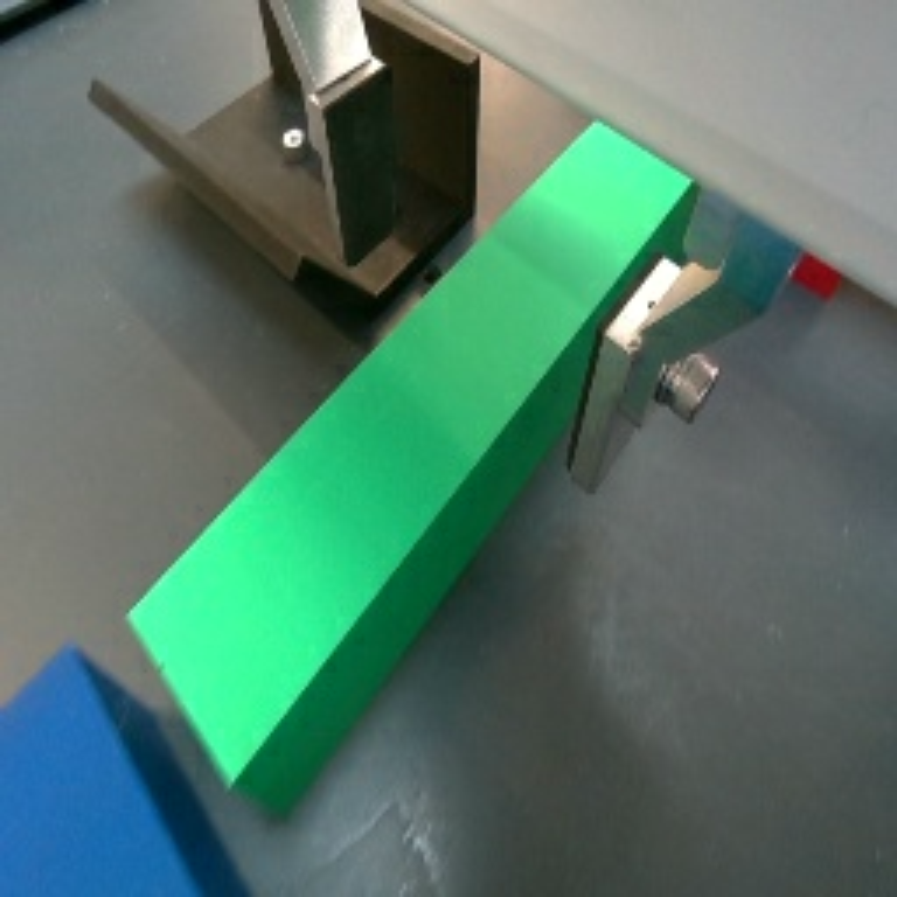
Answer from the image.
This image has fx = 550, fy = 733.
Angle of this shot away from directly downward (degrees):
35
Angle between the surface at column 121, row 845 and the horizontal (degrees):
3
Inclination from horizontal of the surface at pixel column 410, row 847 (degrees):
0
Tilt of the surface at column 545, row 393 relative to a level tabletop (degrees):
89
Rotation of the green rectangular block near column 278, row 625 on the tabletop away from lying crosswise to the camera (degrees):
48
